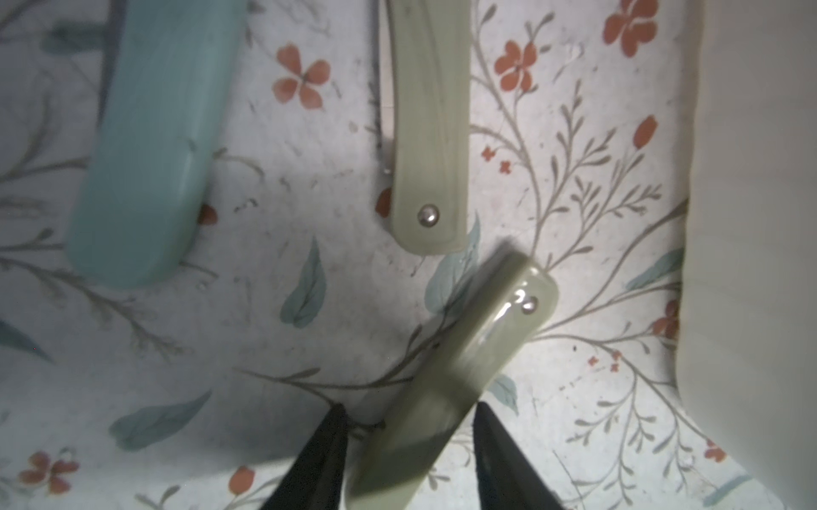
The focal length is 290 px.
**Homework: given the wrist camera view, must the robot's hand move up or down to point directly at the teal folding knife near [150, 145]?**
up

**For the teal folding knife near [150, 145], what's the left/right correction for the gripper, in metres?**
left: 0.060 m

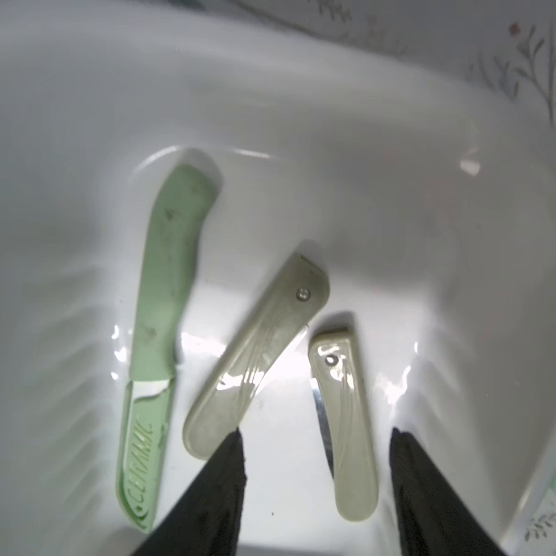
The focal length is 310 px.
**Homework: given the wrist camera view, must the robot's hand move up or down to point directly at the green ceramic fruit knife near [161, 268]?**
up

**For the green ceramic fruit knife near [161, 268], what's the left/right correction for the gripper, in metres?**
left: 0.064 m

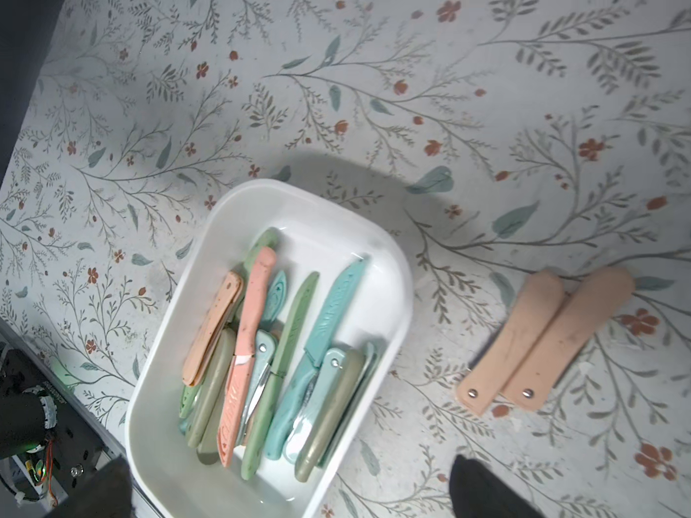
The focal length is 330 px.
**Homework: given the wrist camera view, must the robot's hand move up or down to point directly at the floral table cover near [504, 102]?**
up

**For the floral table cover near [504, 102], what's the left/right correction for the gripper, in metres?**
right: 0.150 m

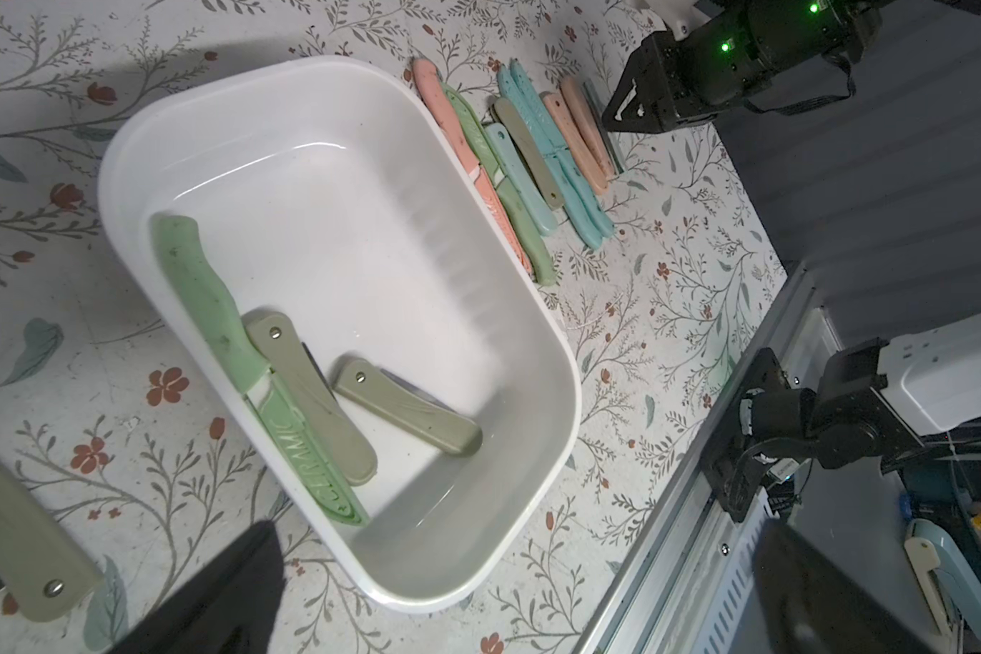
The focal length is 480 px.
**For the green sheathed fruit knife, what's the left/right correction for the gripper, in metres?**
left: 0.150 m

